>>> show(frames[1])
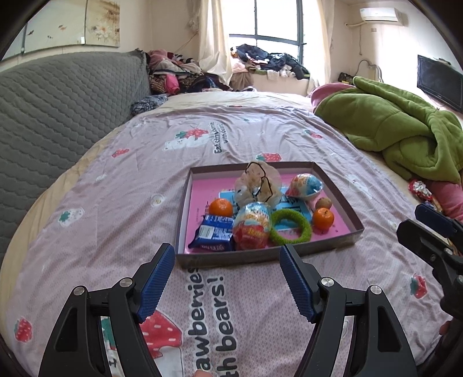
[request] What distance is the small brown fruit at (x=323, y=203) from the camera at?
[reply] I'd estimate 0.287m.
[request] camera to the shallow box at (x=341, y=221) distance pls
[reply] Roughly 0.283m.
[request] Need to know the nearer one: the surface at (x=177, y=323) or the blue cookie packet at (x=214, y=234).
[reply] The surface at (x=177, y=323), by the look of it.
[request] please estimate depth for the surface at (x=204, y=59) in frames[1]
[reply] The depth is 1.830m.
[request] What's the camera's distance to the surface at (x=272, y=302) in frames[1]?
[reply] That's 0.188m.
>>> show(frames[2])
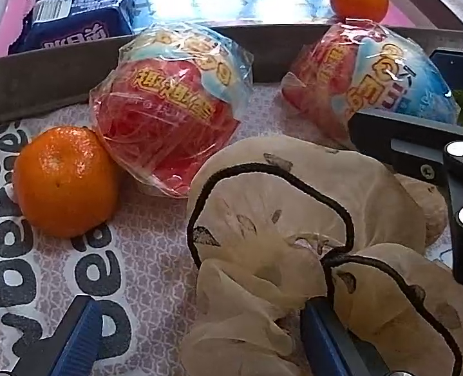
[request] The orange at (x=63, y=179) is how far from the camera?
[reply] Looks like 0.125m.
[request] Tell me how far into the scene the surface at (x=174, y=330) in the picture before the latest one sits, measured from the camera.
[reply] Looks like 0.164m.
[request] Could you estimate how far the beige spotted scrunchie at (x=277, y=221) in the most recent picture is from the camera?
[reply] I'd estimate 0.104m.
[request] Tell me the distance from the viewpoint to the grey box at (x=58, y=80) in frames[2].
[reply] 0.165m or so.
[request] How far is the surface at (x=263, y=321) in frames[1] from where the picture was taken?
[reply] Looks like 0.172m.
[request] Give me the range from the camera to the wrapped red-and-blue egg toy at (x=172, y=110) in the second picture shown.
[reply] It's about 0.125m away.
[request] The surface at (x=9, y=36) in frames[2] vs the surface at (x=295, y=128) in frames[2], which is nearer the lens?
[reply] Going with the surface at (x=295, y=128) in frames[2].
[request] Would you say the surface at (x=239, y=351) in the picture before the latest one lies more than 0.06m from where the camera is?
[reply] yes
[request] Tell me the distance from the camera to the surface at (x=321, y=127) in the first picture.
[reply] 0.631m, roughly.
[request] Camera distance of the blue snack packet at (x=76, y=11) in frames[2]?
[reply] Roughly 0.182m.
